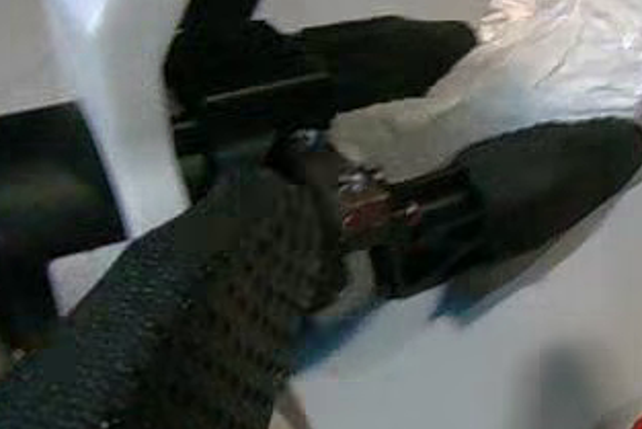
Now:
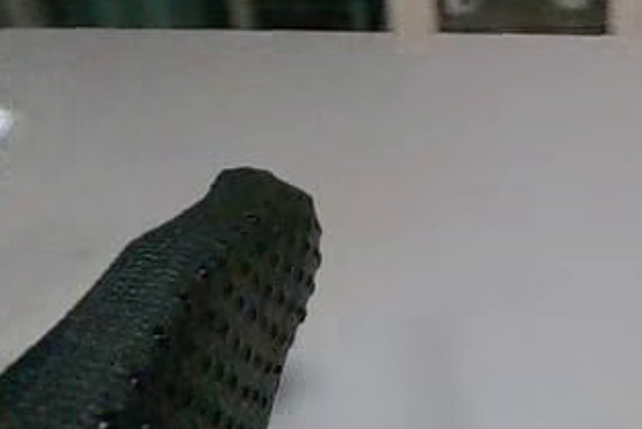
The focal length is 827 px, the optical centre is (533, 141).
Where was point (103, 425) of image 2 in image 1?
on the gripper
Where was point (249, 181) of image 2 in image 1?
on the gripper
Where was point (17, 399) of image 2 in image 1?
on the gripper
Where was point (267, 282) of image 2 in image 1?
on the gripper
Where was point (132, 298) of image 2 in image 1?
on the gripper
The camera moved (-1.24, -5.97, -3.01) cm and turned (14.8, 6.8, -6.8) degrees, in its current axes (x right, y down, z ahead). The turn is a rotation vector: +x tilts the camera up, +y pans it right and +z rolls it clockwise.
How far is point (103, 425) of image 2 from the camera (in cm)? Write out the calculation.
Match in image 1: it moves with the camera, so can't triangulate
Depth by eye ≈ 5.8 cm
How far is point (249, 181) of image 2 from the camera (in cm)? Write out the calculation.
Match in image 1: it moves with the camera, so can't triangulate
Depth by eye ≈ 9.3 cm
